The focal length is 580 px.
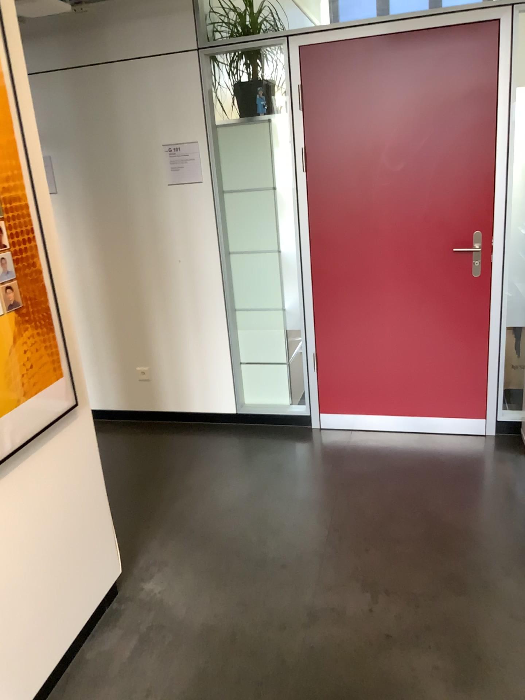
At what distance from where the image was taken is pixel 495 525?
2521 millimetres

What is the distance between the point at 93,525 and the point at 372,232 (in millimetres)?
2001

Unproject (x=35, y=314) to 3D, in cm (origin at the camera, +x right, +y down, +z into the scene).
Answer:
(-68, -8, 176)

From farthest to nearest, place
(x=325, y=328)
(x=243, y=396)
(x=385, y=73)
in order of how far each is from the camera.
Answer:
1. (x=243, y=396)
2. (x=325, y=328)
3. (x=385, y=73)

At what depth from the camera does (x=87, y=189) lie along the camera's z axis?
345 centimetres

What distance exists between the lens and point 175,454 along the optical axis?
3.39 metres

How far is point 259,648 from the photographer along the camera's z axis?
1991mm

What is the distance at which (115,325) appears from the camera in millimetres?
3721

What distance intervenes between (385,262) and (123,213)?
1552 mm

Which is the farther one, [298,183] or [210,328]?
[210,328]

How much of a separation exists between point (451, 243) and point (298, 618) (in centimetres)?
197

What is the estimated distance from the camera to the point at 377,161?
3.00 m

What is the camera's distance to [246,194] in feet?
11.0

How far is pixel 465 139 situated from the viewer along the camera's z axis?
2.87 meters

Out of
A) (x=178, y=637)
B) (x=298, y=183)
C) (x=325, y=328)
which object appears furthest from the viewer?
(x=325, y=328)

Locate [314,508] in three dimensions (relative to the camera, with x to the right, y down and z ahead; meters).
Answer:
(0.25, 0.78, 2.75)

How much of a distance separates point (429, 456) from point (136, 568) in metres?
1.61

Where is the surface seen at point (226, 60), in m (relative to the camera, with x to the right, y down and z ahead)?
(-0.20, -1.62, 3.37)

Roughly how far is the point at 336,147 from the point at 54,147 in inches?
64.6

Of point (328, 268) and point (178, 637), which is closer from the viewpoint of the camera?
point (178, 637)

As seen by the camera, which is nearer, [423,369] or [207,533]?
[207,533]

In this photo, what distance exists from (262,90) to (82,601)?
2.79 metres

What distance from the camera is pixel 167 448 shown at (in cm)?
346
